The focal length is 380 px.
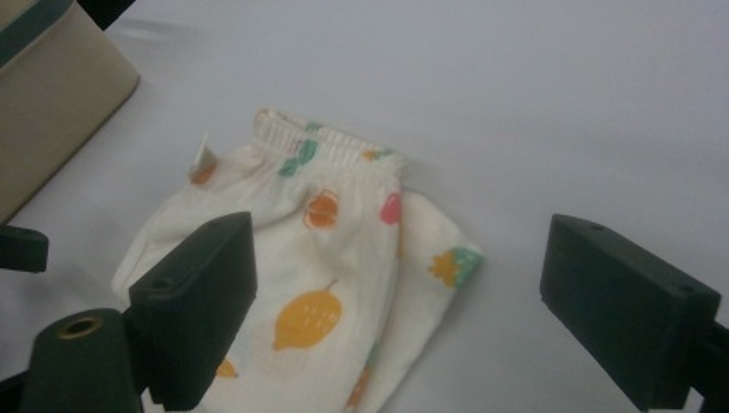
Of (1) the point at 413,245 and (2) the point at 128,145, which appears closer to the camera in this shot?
(1) the point at 413,245

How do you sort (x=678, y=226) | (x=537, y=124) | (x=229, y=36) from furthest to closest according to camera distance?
1. (x=229, y=36)
2. (x=537, y=124)
3. (x=678, y=226)

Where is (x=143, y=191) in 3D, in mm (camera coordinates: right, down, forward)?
(-156, -10, 263)

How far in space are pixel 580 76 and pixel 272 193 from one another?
17.5cm

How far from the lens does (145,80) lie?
1.138ft

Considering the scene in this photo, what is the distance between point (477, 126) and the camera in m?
0.20

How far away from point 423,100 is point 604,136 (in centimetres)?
9.6

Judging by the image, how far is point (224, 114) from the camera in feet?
0.92

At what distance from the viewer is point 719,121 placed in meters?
0.16

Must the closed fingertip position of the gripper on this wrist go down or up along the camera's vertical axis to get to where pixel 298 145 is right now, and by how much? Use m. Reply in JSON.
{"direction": "up", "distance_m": 0.039}

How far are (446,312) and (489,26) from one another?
0.18m

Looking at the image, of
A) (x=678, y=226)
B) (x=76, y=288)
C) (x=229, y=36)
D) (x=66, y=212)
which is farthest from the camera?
(x=229, y=36)

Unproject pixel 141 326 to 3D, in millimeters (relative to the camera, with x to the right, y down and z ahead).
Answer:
(-37, 20, 62)

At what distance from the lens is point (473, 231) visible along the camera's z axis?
0.17m

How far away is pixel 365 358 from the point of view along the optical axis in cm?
14.2

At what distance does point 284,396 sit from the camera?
0.15 metres

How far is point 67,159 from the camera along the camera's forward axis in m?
0.31

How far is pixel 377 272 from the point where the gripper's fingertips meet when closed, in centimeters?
4.5

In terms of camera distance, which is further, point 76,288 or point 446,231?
point 76,288

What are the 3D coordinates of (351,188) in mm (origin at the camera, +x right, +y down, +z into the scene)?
(-6, -8, 174)

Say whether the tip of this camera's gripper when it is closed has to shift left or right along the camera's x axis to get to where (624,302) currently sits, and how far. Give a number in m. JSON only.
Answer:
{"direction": "right", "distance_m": 0.041}

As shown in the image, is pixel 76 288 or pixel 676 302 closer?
pixel 676 302

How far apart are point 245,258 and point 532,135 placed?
0.516ft

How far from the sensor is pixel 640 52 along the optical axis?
19.3 cm

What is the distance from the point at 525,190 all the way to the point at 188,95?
0.894 ft

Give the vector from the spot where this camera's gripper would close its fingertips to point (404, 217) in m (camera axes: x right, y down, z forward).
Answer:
(0.009, -0.002, 0.053)

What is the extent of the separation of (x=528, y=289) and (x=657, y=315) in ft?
0.29
